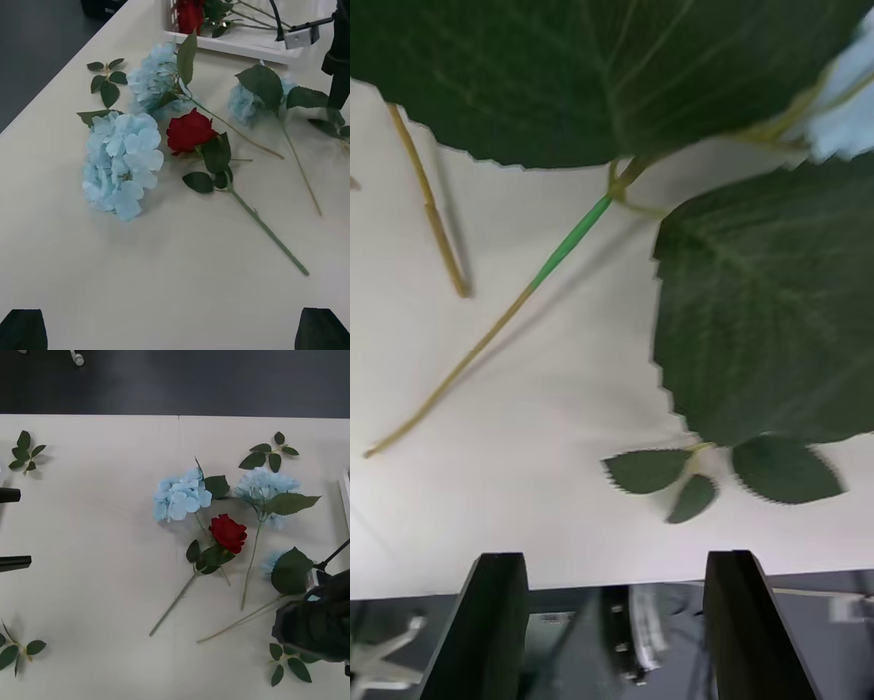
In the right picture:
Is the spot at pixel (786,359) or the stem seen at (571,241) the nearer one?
the spot at pixel (786,359)
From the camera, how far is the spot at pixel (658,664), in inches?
17.0 in
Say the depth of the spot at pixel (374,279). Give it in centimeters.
18.0 cm
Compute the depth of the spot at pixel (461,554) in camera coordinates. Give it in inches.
10.8 in
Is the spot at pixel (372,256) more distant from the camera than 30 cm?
no
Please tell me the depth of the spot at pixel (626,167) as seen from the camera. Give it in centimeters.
14.3 cm
